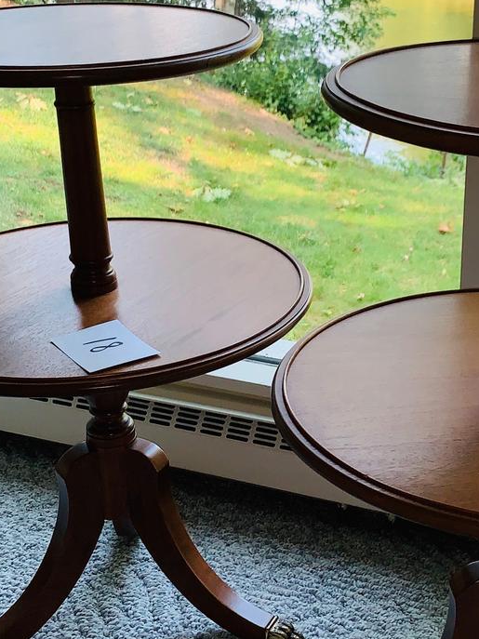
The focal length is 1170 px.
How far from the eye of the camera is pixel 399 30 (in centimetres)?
195

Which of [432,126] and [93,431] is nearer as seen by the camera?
[432,126]

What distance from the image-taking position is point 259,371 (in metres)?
2.16

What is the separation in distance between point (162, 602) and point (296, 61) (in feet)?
3.11

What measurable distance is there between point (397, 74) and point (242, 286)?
1.53 ft

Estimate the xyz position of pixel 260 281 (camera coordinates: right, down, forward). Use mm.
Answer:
(31, -54, 1672)

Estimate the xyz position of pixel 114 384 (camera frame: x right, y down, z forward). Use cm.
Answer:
(-15, 8, 143)

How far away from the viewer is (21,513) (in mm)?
2190

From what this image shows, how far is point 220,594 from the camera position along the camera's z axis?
5.96 feet

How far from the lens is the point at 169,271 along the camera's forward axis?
1.73 m

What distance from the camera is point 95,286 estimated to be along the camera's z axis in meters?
1.67

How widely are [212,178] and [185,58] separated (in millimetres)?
837

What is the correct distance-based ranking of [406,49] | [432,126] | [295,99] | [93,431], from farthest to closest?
[295,99] → [93,431] → [406,49] → [432,126]

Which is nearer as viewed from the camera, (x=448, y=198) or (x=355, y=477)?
(x=355, y=477)

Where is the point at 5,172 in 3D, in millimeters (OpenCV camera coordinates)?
(-474, -297, 2442)

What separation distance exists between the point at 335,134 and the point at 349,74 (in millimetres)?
777

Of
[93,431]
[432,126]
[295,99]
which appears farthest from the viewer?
[295,99]

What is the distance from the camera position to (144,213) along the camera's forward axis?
2309 millimetres

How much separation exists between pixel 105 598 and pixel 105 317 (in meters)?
0.58

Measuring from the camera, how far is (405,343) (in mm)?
1488

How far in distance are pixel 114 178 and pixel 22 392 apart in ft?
3.14

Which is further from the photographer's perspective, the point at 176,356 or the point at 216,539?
the point at 216,539

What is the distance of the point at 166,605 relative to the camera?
75.3 inches
